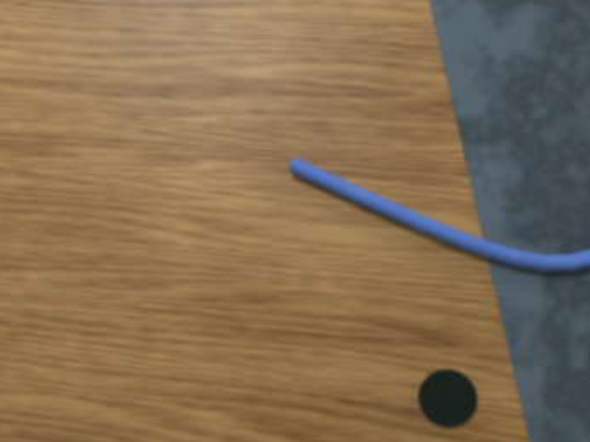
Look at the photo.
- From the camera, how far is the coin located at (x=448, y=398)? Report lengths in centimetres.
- Approx. 20.7 centimetres.
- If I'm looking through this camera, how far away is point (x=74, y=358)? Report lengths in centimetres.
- Approx. 23.1 centimetres.
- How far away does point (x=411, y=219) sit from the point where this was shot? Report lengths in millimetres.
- Approx. 208 millimetres.
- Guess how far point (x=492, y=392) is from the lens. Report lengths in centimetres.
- Approx. 20.7 centimetres.
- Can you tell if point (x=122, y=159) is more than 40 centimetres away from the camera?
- No.
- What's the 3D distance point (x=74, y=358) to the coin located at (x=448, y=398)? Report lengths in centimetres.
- Approx. 17.2 centimetres.
